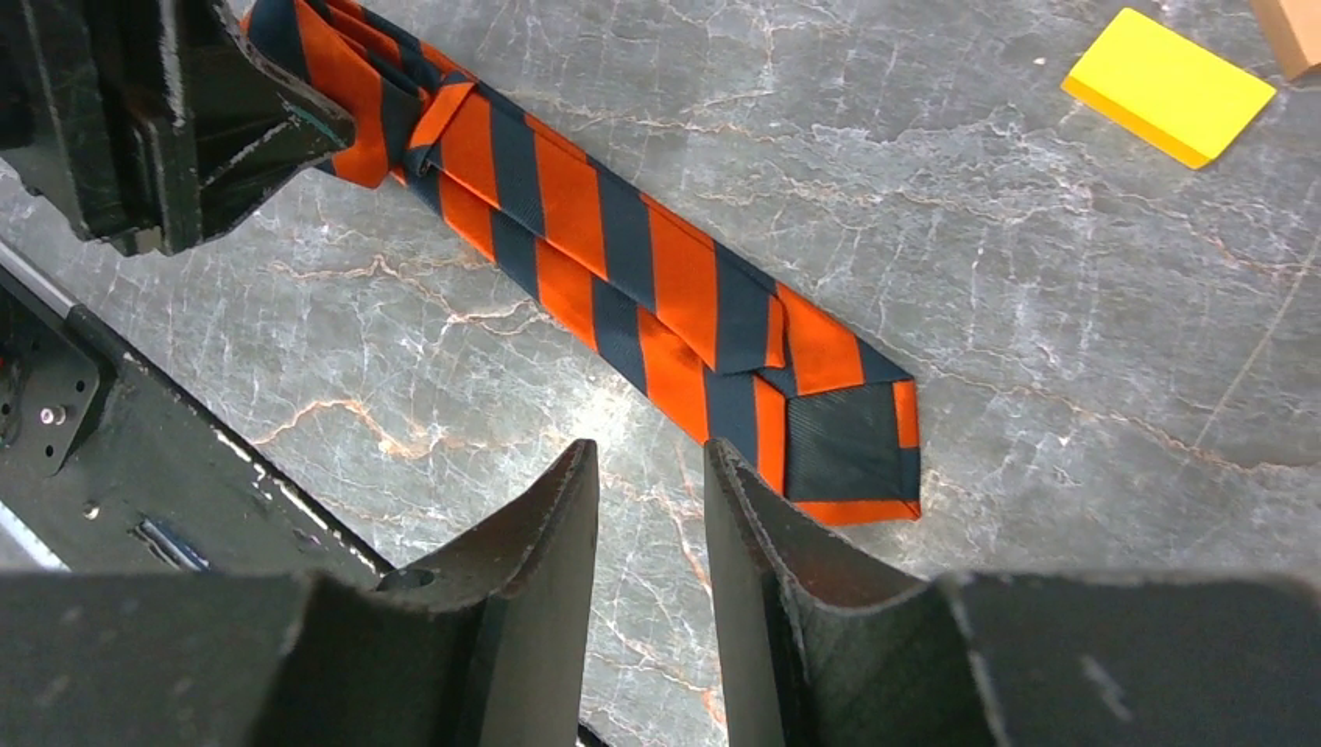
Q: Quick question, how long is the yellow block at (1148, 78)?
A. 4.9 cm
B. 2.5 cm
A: A
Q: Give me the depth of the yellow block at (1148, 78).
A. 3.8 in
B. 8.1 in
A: B
